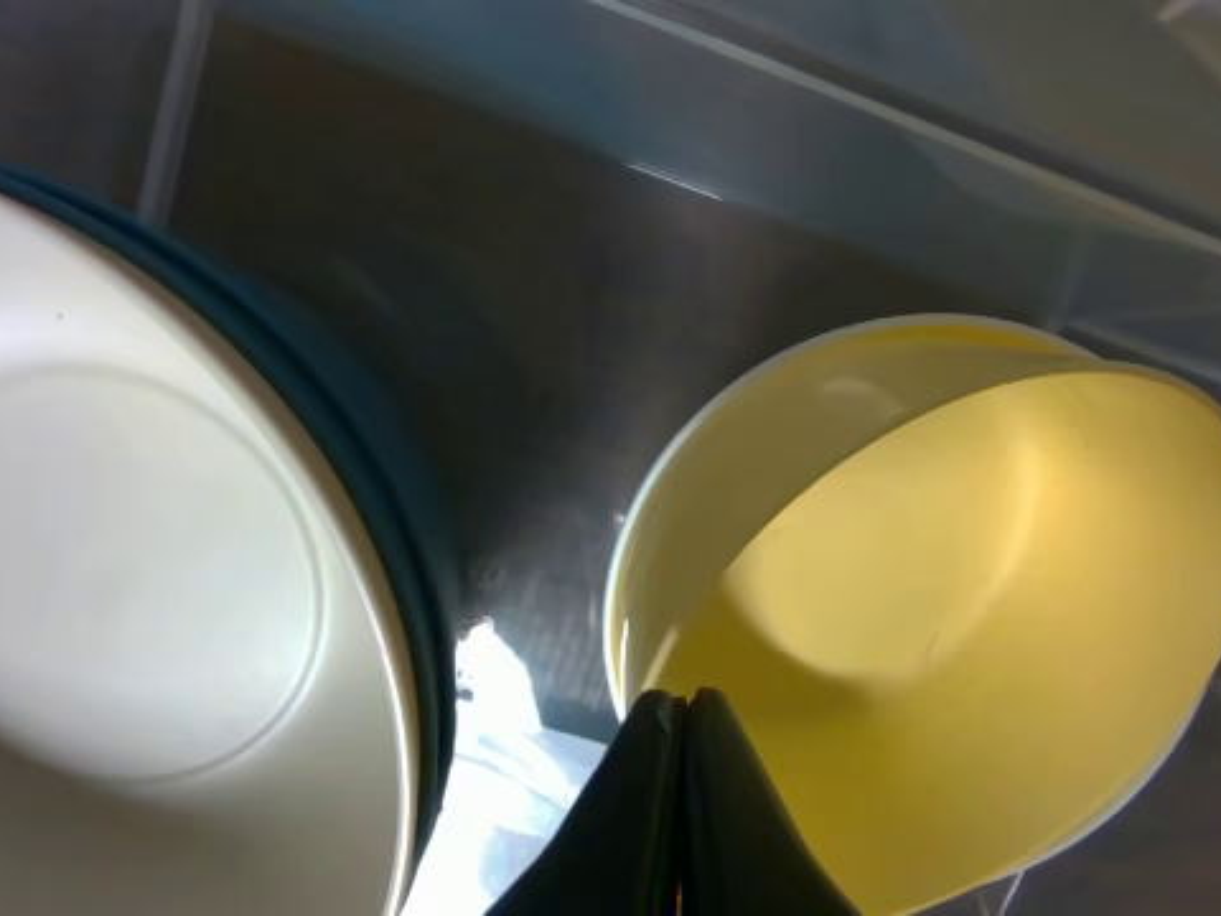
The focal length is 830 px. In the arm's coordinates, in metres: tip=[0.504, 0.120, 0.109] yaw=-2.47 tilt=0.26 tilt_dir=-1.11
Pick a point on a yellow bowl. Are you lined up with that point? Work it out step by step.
Yellow bowl: pixel (939, 548)
Where the gripper would land: (651, 511)
Error right in the image: about 0.062 m
Error up in the image: about -0.001 m
Image right, in the arm's axes = (cos(yaw), sin(yaw)) = (cos(-2.47), sin(-2.47)) = (-0.783, -0.622)
Image up, in the arm's axes = (-sin(yaw), cos(yaw)) = (0.622, -0.783)
Move = error right * image right + error up * image up = 0.062 * (-0.783, -0.622) + (-0.001) * (0.622, -0.783) = (-0.049, -0.038) m
New position = tip + move = (0.504, 0.120) + (-0.049, -0.038) = (0.455, 0.082) m
Length of the move = sqrt((-0.049)^2 + (-0.038)^2) = 0.062 m
Lined up (within 0.02 m)? 0.062 >= 0.02, so no
